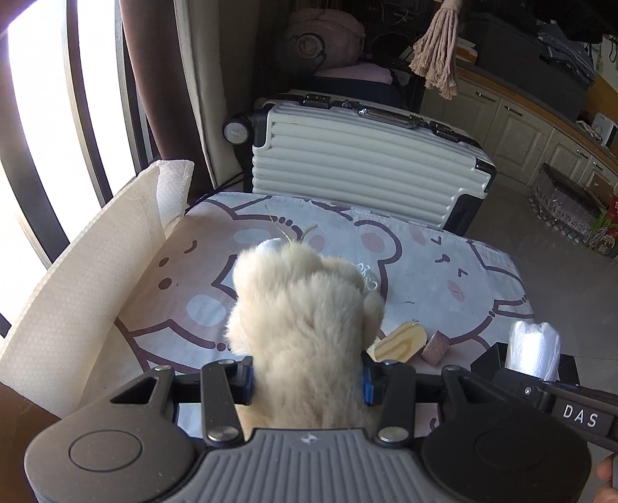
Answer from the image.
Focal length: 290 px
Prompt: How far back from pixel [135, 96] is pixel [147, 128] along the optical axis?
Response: 6.8 centimeters.

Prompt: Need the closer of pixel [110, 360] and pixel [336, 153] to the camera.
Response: Pixel [110, 360].

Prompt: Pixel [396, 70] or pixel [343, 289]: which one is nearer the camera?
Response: Pixel [343, 289].

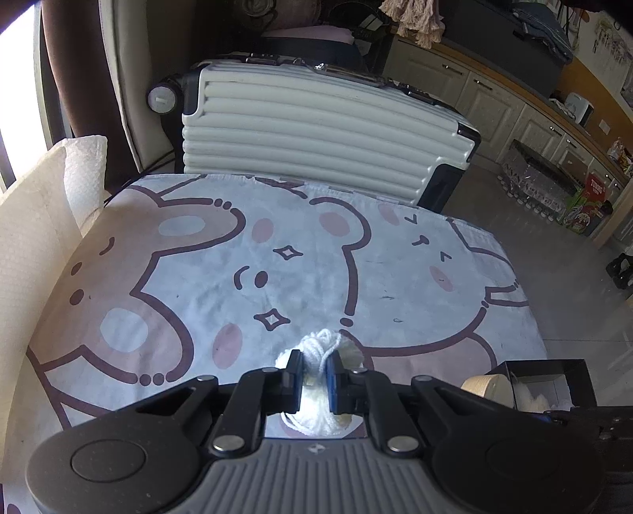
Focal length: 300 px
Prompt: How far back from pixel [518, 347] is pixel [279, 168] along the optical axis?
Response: 9.4 centimeters.

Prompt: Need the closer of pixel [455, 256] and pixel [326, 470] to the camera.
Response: Pixel [326, 470].

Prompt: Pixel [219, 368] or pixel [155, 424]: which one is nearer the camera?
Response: Pixel [155, 424].

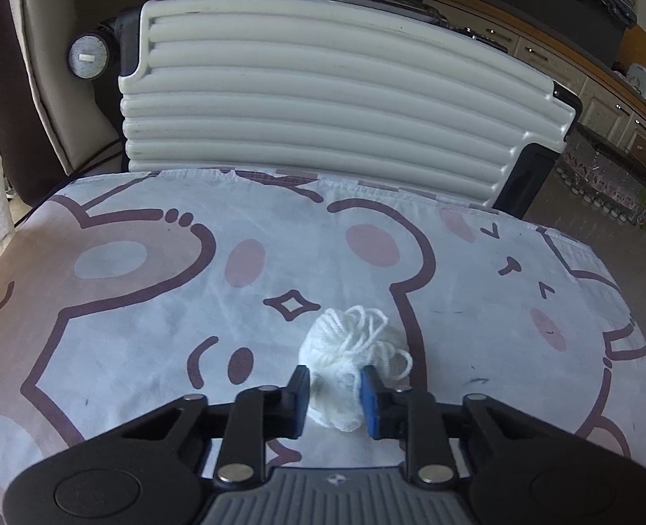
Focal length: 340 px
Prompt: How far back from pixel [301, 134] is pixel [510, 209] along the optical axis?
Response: 6.4 centimeters.

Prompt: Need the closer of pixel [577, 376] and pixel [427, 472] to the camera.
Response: Pixel [427, 472].

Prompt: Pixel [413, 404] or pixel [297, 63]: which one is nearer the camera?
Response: Pixel [413, 404].

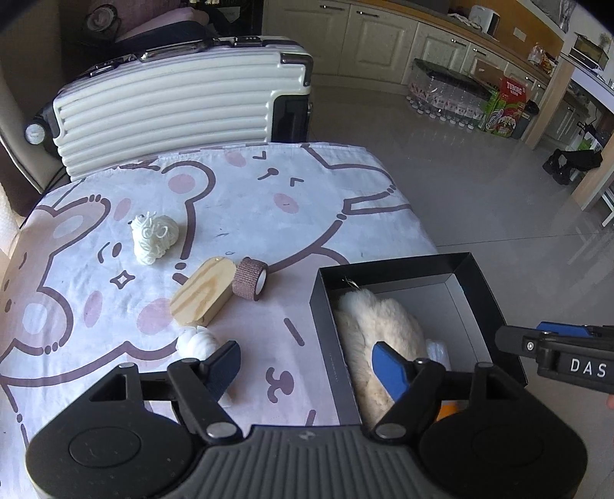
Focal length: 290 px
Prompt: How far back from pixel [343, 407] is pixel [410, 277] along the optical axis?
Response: 9.0 centimeters.

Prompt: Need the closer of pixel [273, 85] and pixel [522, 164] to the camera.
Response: Pixel [273, 85].

